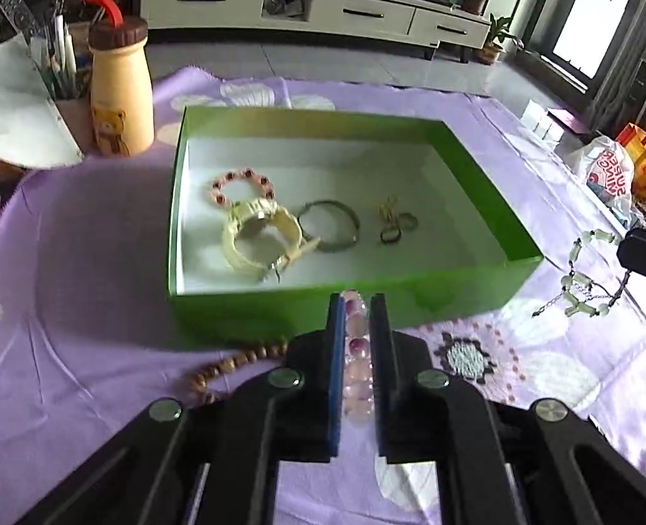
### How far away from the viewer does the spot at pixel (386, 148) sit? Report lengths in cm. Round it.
40 centimeters

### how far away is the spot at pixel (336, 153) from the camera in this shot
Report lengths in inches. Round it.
15 inches

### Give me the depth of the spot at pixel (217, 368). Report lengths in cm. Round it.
24 centimeters

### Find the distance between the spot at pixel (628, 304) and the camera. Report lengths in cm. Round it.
36 centimeters

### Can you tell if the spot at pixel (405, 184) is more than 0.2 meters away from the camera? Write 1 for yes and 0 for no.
1

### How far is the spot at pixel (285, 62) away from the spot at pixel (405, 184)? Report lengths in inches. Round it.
58 inches

